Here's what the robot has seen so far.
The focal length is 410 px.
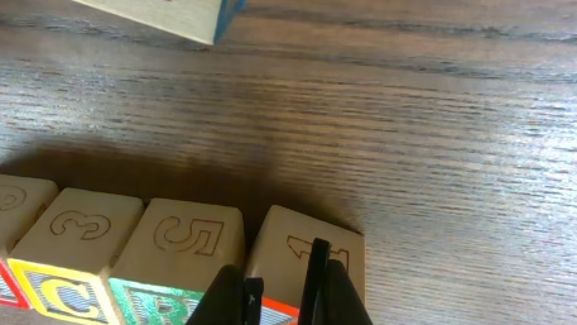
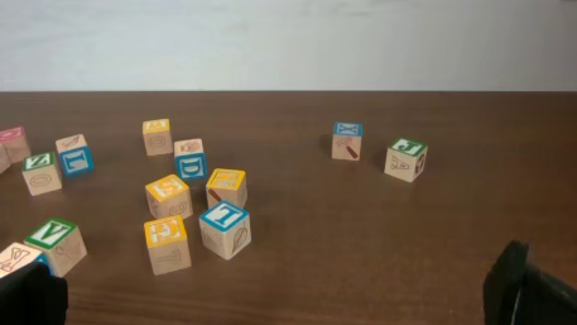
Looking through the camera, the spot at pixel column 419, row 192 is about 41.2 centimetres away.
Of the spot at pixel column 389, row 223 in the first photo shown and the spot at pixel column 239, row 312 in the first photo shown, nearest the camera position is the spot at pixel column 239, row 312 in the first photo shown.
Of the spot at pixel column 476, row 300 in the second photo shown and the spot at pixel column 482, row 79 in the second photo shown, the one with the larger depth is the spot at pixel column 482, row 79 in the second photo shown.
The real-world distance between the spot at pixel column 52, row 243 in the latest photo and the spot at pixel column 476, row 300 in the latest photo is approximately 31.5 centimetres.
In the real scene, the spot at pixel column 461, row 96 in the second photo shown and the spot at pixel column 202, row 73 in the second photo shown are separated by 38.2 centimetres, point to point.
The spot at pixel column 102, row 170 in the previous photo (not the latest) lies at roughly 12.6 centimetres from the camera.
